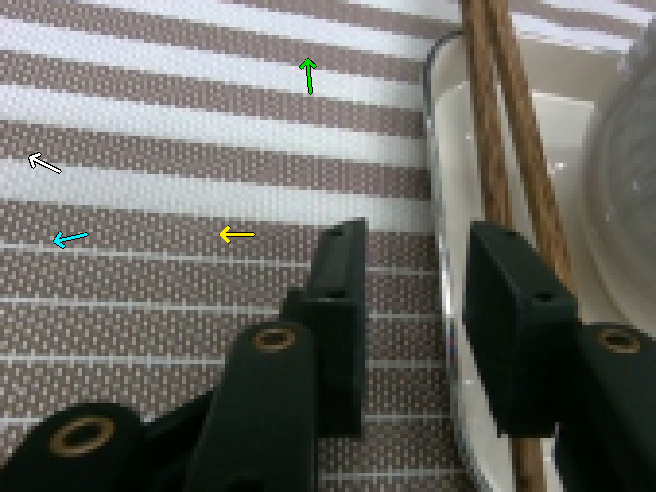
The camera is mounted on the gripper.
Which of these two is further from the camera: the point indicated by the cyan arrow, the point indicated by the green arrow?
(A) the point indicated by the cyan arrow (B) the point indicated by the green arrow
(B)
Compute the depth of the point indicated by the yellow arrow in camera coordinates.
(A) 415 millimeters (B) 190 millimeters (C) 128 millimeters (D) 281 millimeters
(C)
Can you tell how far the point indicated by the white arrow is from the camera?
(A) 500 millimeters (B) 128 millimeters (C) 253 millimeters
(B)
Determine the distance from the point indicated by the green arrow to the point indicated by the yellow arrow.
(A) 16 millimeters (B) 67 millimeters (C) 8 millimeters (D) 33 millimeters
(B)
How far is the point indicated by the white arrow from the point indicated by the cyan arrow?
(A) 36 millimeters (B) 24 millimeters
(B)
